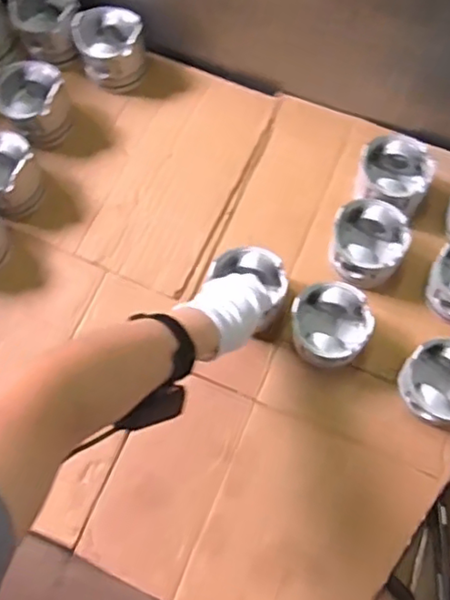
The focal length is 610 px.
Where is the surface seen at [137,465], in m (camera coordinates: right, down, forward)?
(-0.105, 0.200, 0.752)

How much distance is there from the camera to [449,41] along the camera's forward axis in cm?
67.7

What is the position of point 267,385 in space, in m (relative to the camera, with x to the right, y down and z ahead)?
(0.054, 0.107, 0.774)

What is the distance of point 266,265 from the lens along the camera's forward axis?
2.436 feet

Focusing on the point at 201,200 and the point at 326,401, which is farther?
the point at 201,200

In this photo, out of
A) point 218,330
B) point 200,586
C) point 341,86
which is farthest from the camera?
point 341,86

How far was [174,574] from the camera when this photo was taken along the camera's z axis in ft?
2.342

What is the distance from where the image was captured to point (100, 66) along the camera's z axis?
87.2 centimetres

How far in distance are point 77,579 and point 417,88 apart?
0.694 metres

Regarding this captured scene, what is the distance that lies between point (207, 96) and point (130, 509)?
0.582 meters

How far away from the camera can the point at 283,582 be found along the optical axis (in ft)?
2.270

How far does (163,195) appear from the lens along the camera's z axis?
85.0cm

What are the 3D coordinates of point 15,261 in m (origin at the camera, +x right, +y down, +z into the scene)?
(-0.283, -0.052, 0.833)

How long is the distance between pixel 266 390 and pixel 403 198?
0.981 feet

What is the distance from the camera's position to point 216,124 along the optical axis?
35.00 inches

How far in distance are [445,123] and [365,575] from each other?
0.581 meters

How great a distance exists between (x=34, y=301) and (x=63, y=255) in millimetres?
73

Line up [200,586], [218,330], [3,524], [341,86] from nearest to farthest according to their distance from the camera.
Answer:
[3,524] → [218,330] → [200,586] → [341,86]

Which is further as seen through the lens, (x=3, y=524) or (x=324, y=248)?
(x=324, y=248)

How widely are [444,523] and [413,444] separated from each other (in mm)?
88

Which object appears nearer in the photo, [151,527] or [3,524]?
[3,524]

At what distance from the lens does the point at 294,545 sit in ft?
2.312

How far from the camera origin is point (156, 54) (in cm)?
90.5
